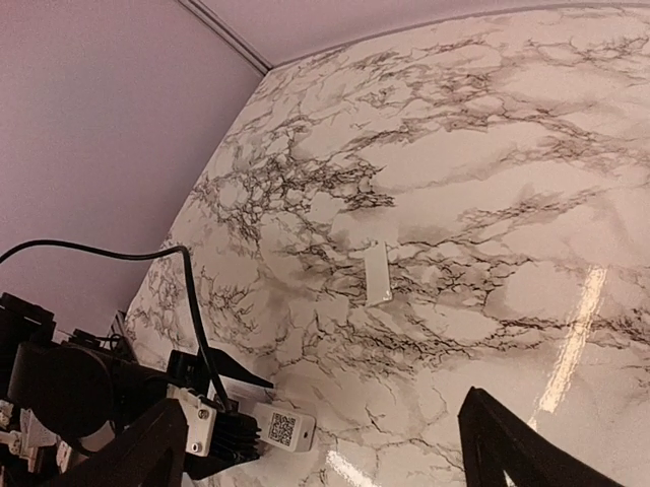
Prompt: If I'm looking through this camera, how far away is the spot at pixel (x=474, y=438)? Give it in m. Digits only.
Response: 0.083

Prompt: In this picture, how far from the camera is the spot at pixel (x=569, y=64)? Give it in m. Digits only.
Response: 0.264

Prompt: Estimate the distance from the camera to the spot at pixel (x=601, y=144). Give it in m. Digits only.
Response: 0.217

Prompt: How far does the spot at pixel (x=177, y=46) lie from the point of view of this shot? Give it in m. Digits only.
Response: 0.717

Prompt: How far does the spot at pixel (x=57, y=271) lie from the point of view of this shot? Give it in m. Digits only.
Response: 0.639

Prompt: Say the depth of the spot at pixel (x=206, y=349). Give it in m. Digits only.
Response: 0.286

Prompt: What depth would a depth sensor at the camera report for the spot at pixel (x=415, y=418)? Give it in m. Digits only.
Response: 0.232

